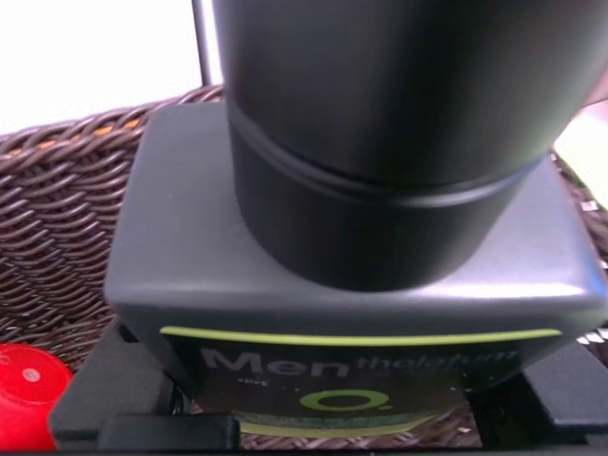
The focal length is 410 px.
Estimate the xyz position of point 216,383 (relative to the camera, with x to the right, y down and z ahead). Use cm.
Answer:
(-2.1, 3.7, 9.5)

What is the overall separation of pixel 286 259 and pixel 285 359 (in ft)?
0.08

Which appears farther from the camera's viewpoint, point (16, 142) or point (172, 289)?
point (16, 142)

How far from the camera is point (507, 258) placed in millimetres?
71

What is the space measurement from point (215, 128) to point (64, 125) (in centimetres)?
9.3

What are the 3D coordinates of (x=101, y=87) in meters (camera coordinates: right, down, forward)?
(-0.077, -0.053, 0.152)

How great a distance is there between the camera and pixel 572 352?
0.336ft

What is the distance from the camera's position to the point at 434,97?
44 millimetres

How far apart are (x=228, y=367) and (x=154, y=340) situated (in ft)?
0.06

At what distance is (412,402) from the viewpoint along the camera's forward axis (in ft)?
0.35

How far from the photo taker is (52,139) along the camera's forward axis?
0.15m

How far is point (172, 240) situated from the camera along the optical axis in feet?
0.23

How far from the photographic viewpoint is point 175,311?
0.07 meters

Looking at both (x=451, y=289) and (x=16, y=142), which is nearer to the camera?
(x=451, y=289)

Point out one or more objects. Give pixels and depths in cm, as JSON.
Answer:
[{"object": "black Mentholatum bottle", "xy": [357, 304], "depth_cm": 6.8}]

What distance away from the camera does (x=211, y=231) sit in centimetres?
7.3

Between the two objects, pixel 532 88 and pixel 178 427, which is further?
pixel 178 427

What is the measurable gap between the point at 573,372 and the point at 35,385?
0.18 m
